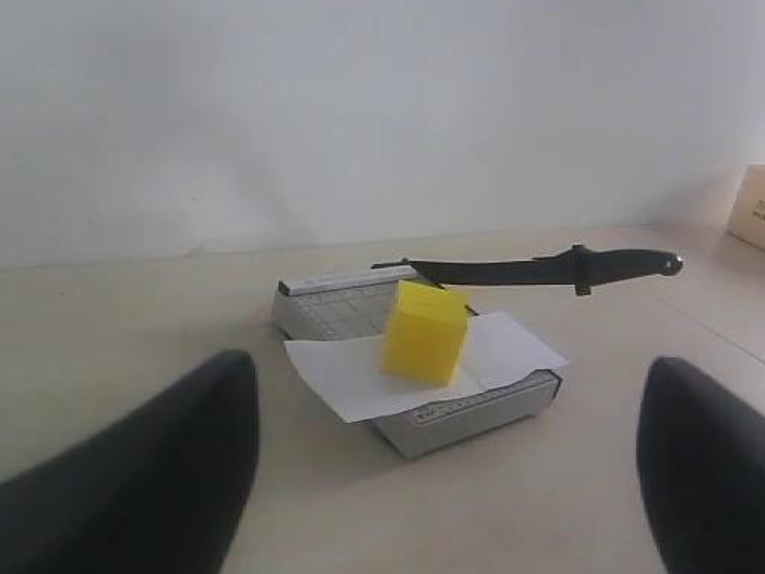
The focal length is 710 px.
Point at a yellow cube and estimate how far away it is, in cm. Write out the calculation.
Position in the image: (426, 330)
Edge pixels: (414, 378), (436, 288)
Size in pixels = √((436 − 414)² + (378 − 288)²) = 93 px
Actual size ≈ 8.0 cm
Depth = focal length × actual size ÷ size in pixels = 710 × 8.0 ÷ 93 = 61.1 cm
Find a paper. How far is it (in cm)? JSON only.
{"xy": [501, 353], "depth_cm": 69.0}
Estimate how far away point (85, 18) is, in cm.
60.3
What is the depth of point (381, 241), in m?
0.95
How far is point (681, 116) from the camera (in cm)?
123.4
